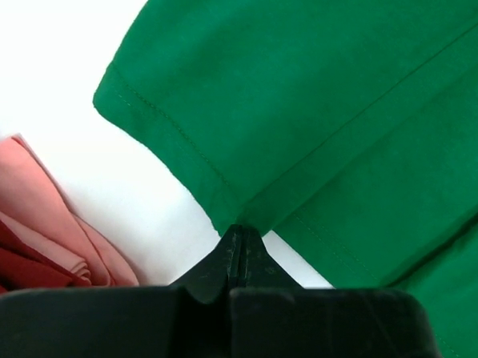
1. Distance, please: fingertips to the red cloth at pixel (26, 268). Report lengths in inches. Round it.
4 inches
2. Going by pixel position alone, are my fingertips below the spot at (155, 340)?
no
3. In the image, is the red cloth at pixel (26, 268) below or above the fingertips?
below
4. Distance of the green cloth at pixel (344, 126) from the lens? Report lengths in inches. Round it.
5 inches
